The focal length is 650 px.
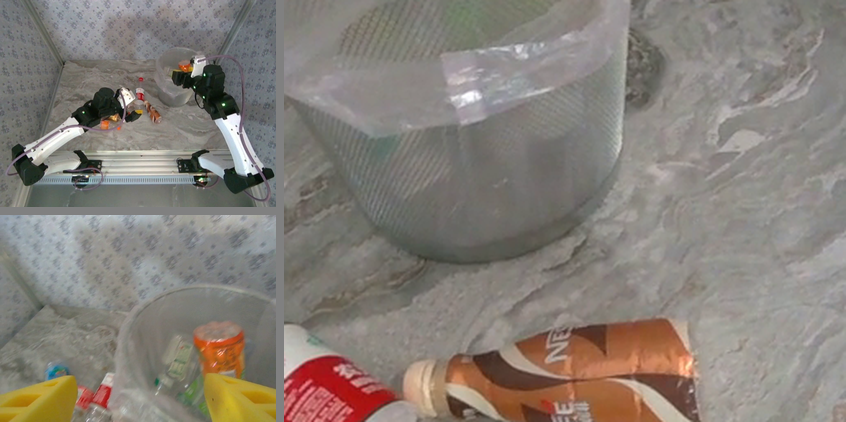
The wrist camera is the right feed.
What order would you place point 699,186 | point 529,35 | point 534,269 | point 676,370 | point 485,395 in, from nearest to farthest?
1. point 529,35
2. point 676,370
3. point 485,395
4. point 534,269
5. point 699,186

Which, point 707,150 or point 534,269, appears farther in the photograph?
point 707,150

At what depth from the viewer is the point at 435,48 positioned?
0.267 metres

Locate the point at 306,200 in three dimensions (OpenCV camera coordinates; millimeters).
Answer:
(-203, -8, 496)

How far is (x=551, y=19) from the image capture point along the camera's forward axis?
0.950 feet

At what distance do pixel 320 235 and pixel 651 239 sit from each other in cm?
24.3

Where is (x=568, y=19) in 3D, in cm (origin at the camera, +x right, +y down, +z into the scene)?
(0.1, -8.8, 29.5)

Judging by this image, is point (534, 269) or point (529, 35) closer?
point (529, 35)

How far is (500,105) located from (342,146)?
10.8 cm

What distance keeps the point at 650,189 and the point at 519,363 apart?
183 mm

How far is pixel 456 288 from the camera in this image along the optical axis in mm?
432

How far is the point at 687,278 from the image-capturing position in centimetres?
42.0

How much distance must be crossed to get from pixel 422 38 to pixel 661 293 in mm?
233

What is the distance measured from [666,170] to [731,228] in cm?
6.7

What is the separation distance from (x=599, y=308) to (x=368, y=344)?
0.151 meters

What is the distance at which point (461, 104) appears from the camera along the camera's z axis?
30.3 centimetres

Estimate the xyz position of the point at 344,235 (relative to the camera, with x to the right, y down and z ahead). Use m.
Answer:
(-0.164, 0.019, 0.470)

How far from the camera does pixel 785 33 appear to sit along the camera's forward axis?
56.2 cm

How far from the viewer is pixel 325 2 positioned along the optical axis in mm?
231

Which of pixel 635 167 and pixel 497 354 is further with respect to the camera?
pixel 635 167

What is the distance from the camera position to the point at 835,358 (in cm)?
37.8

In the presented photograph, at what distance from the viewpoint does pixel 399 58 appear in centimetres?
26.7

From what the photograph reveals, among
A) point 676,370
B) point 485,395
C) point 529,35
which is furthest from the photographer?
point 485,395
